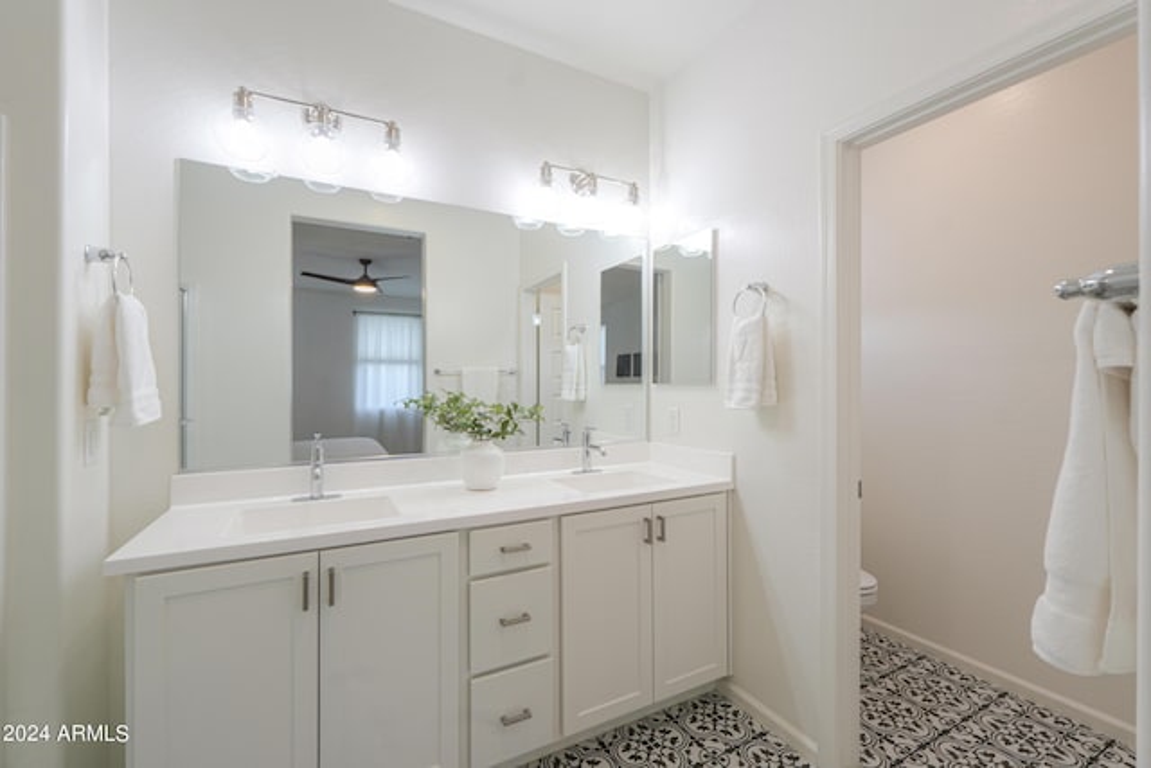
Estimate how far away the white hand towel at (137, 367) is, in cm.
129.9
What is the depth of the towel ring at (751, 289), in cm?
187.3
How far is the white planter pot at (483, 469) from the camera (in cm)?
184.6
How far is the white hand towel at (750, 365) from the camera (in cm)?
179.3
